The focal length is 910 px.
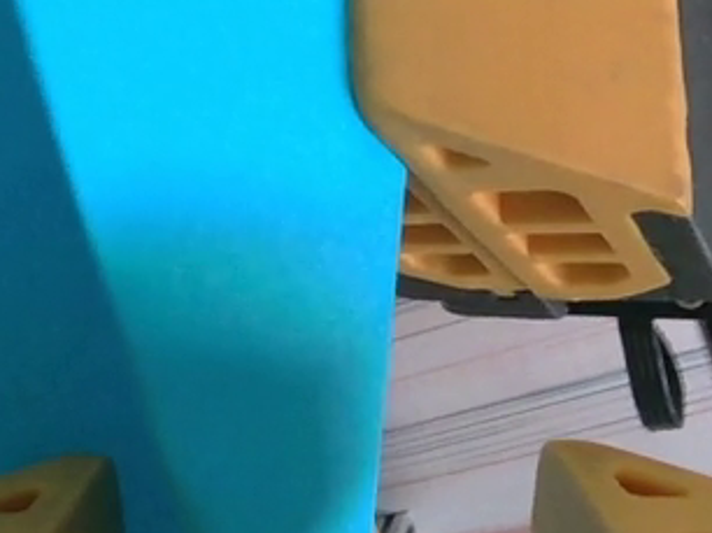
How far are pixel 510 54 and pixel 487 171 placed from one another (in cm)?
1.2

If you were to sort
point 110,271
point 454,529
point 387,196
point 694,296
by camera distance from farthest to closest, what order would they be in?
point 454,529 → point 694,296 → point 387,196 → point 110,271

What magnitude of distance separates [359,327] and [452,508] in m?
0.714

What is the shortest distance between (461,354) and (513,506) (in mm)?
134

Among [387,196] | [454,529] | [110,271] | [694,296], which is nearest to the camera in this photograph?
[110,271]

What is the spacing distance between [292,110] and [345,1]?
0.041 ft

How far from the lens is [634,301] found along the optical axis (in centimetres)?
12.8

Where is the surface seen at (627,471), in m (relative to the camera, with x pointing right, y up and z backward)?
(0.025, -0.018, -0.087)

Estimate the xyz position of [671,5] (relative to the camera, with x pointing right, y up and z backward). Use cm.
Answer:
(3.1, 2.6, -8.9)

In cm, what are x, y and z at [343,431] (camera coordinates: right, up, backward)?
(-0.2, -1.8, -10.3)

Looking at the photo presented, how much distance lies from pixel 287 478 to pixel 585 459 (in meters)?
0.030

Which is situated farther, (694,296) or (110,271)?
(694,296)

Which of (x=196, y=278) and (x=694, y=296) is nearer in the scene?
(x=196, y=278)

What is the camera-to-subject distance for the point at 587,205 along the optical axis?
3.78 inches

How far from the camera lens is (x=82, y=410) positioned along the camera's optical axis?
0.282 ft

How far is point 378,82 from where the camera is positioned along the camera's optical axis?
0.084 meters

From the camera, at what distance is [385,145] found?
0.315 feet

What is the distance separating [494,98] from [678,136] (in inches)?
0.78

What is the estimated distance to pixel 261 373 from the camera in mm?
91

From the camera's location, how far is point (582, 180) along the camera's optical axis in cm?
9.0

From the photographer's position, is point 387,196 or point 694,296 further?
point 694,296

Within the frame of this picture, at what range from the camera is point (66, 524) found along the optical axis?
0.079m

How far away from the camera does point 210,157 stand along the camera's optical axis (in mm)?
80
